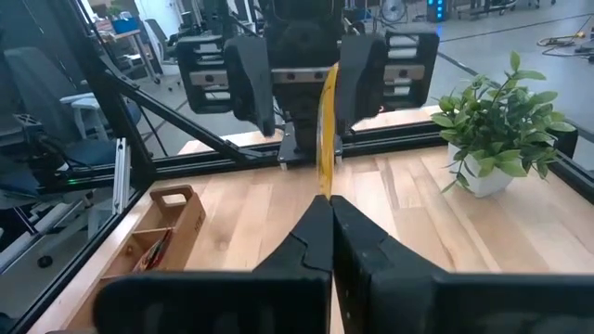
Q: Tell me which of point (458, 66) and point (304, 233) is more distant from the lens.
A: Point (458, 66) is further away.
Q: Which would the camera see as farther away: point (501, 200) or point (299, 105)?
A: That's point (501, 200).
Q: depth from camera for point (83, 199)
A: Approximately 225.4 cm.
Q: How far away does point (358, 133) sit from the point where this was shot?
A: Looks like 62.2 cm.
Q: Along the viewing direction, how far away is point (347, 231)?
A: Roughly 7.8 cm from the viewpoint.
